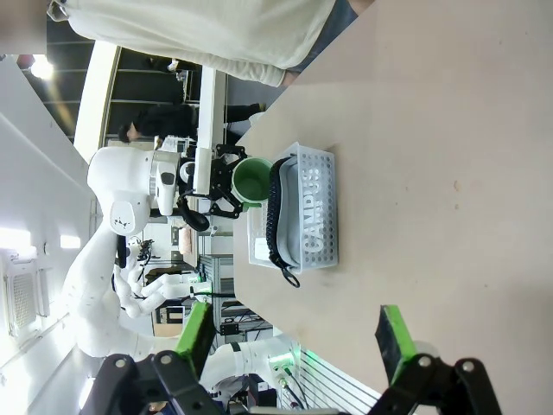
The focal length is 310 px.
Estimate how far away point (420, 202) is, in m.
0.345
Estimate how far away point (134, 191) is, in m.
0.529
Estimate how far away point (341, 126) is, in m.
0.503
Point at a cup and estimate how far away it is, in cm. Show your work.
Pixel: (251, 175)
Opposite edges: (247, 209), (253, 157)
Apparent size = √((253 - 247)² + (209 - 157)²) = 52 px
Physical size ≈ 10.2 cm
Depth = focal length · physical size / apparent size = 310 · 10.2 / 52 = 60.8 cm
